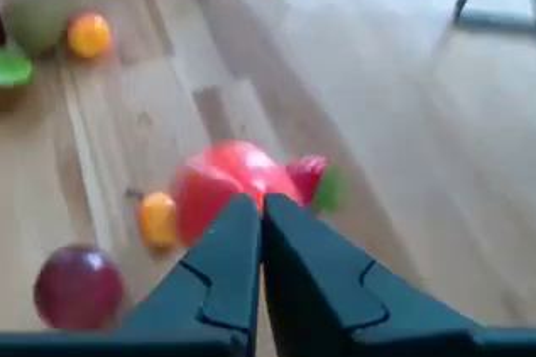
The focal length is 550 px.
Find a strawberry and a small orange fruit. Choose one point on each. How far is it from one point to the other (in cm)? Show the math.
Strawberry: pixel (317, 180), depth: about 32.5 cm
Small orange fruit: pixel (88, 27), depth: about 40.9 cm
Offset in the image plane: about 18.6 cm
Depth offset = 40.9 - 32.5 = 8.4 cm
Distance = sqrt(offset in the image plane^2 + depth offset^2) = sqrt(18.6^2 + 8.4^2) = 20.4 cm
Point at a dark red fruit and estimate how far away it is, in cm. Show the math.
Location: (80, 285)
Edge pixels: (34, 287), (122, 287)
Span in pixels = 122 - 34 = 88 px
True span: about 4.6 cm
Depth = focal length * true span / span in pixels = 550 * 4.6 / 88 = 28.8 cm
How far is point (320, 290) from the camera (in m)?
0.07
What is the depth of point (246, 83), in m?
0.41
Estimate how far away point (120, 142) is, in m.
0.38
